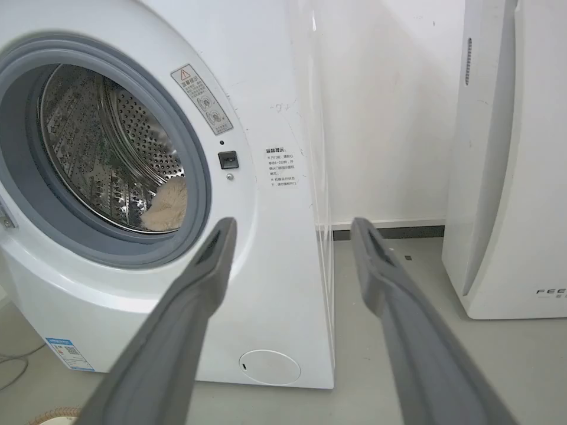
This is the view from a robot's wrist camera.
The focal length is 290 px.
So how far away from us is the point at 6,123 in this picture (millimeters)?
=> Approx. 407 mm
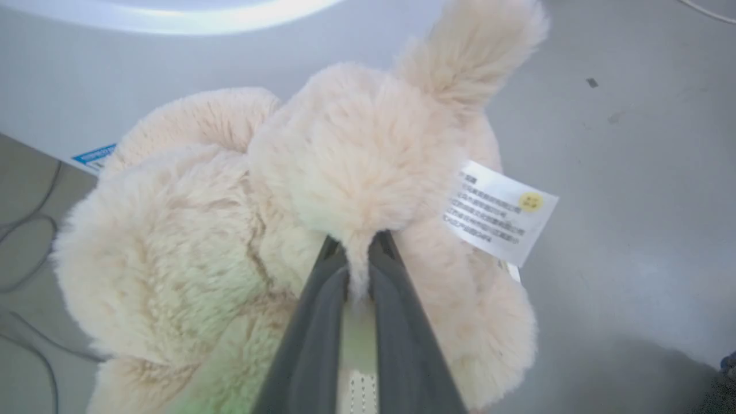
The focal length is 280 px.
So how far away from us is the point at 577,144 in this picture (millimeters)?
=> Approx. 470 mm
